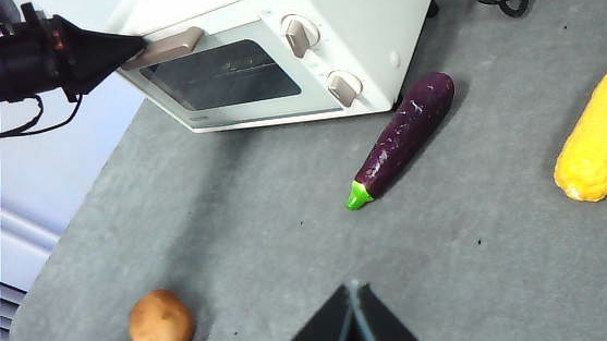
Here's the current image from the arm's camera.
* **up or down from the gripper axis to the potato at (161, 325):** Down
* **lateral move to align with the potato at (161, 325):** Left: 20 cm
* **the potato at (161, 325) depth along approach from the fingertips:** 32 cm
